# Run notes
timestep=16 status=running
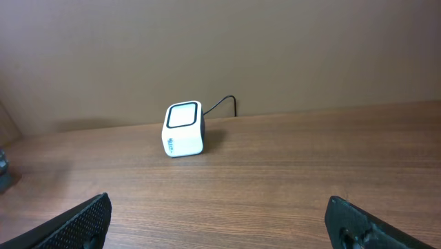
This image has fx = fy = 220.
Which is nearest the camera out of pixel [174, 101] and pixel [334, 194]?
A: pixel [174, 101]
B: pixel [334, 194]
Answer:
B
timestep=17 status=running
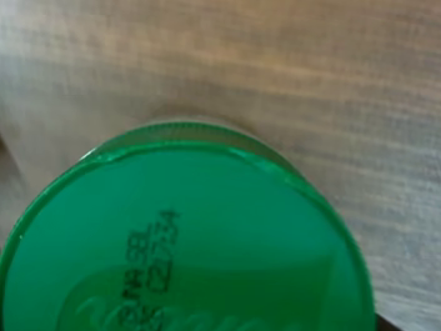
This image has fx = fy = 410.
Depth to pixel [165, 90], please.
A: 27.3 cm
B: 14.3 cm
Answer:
B
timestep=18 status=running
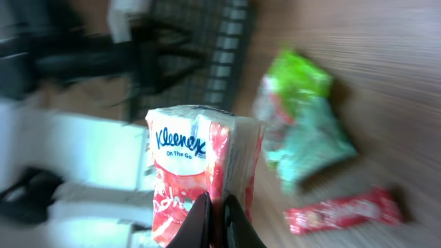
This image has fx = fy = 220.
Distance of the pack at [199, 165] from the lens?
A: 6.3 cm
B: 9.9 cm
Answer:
B
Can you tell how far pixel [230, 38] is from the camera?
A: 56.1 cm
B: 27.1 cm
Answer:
A
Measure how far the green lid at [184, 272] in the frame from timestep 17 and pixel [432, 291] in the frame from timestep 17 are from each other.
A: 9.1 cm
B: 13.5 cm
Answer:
B
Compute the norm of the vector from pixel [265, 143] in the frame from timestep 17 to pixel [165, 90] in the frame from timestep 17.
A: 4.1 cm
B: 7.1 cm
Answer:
A
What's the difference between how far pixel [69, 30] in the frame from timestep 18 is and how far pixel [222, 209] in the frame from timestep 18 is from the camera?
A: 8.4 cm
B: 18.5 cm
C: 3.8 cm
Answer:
B
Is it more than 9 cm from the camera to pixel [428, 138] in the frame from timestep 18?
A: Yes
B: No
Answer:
A
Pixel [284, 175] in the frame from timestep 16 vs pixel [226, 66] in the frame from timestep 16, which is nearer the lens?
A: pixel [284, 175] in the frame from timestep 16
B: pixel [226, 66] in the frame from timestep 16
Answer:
A
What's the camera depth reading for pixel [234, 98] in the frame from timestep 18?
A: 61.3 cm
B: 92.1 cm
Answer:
A
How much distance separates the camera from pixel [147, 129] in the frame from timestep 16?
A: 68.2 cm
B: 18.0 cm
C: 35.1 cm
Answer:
A
